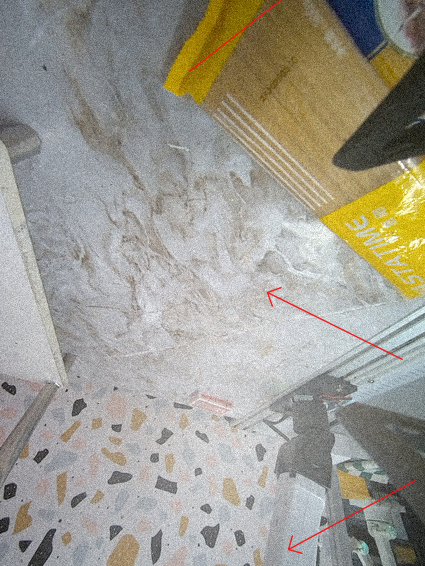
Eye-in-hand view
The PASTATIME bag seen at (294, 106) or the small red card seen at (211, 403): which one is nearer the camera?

PASTATIME bag

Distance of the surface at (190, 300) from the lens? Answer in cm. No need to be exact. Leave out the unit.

35

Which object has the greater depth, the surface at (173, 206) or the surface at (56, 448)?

surface at (56, 448)

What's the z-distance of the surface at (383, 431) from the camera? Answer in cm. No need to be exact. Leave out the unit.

8

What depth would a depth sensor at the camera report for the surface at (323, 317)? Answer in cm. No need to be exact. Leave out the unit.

33

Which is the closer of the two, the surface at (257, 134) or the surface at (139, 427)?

surface at (257, 134)

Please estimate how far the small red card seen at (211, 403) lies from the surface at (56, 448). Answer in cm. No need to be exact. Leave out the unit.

37

